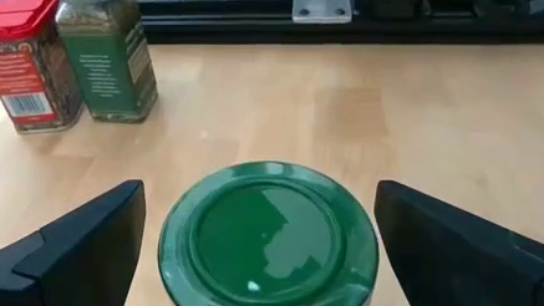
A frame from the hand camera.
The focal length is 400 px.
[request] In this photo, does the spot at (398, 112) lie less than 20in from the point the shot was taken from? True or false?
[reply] true
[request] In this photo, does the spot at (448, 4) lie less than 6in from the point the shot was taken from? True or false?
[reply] false
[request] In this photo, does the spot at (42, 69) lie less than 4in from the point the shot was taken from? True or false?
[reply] false
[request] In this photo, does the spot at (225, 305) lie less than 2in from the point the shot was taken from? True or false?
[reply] false
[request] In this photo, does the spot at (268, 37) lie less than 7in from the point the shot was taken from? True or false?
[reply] false
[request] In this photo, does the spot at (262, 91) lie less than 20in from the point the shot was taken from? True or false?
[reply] true
